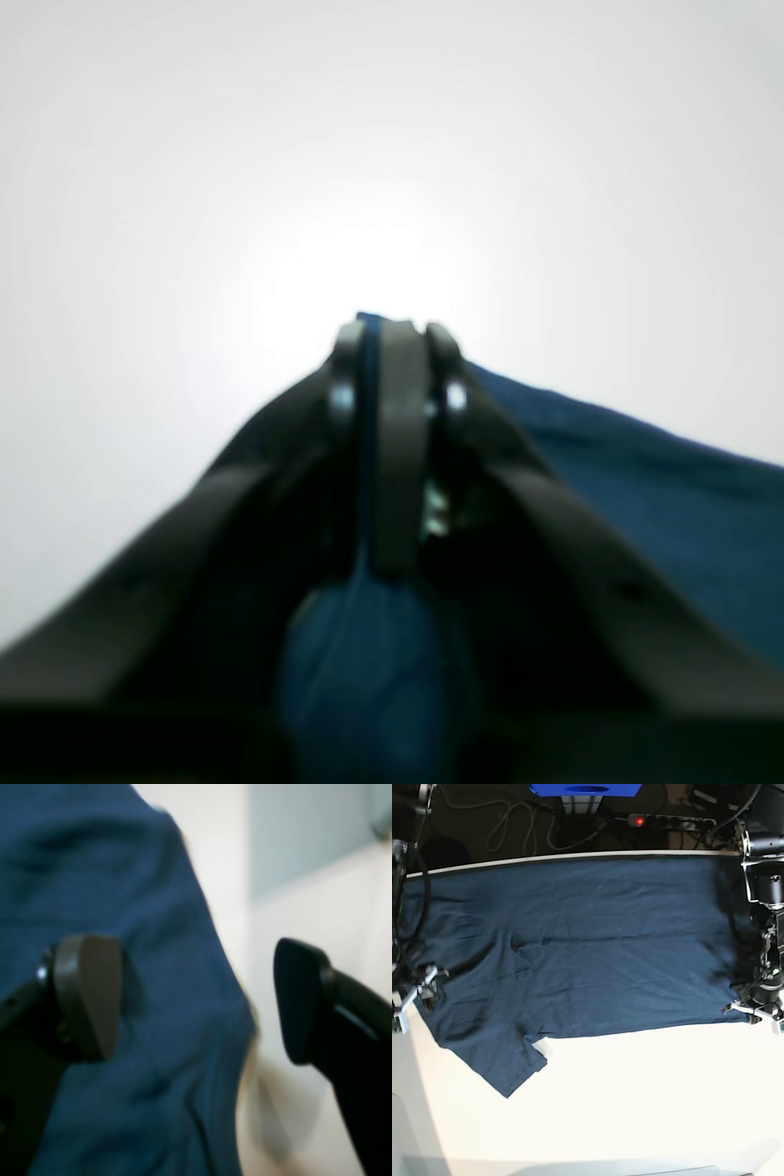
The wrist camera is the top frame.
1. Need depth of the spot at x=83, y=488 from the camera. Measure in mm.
122 mm
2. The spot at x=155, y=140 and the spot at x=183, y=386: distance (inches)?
2.6 in
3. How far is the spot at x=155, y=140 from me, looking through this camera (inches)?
5.8 in
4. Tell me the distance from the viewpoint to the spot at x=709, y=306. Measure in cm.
14.6 cm
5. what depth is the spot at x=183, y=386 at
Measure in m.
0.130 m
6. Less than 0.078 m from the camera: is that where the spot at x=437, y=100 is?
No
